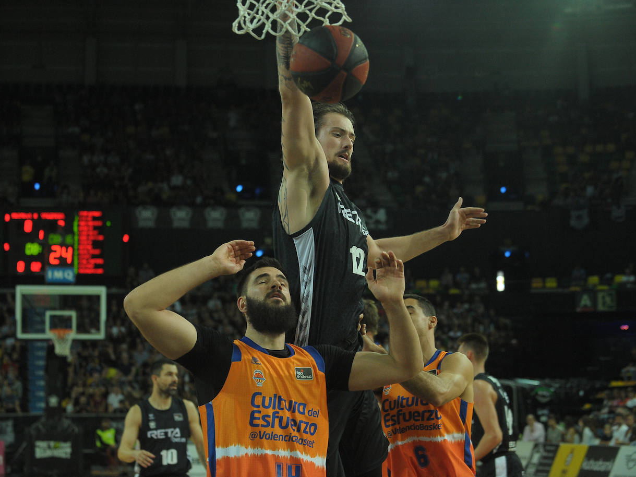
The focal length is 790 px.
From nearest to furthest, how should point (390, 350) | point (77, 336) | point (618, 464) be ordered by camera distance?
1. point (390, 350)
2. point (618, 464)
3. point (77, 336)

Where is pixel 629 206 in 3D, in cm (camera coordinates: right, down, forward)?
(914, -93, 2339)

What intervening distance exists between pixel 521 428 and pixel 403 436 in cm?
1272

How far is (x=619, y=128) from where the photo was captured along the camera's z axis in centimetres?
2702

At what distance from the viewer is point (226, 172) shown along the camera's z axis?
85.7 feet

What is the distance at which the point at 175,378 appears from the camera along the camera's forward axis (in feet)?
27.6

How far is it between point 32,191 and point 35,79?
20.1 ft

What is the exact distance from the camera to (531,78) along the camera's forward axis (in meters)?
29.3

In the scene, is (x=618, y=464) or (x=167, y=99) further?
(x=167, y=99)

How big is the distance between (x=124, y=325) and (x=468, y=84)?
52.3 feet

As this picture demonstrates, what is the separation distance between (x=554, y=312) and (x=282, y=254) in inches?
781

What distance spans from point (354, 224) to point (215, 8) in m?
25.8

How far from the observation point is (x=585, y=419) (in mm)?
15231

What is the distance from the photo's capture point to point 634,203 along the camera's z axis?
2341 centimetres

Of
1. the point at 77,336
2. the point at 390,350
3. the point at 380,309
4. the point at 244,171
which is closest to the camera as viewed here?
the point at 390,350

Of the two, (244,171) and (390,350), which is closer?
(390,350)

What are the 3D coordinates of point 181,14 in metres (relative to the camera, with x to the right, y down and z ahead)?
(-4.85, -7.95, 28.17)

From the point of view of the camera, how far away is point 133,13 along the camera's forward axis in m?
28.4

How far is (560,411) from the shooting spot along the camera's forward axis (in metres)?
19.3

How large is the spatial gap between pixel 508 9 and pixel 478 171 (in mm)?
6373

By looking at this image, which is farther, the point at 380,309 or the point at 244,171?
the point at 244,171

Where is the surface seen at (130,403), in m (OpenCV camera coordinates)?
(-3.88, 3.42, 16.43)

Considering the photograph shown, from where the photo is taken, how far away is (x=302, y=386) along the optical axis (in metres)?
4.01
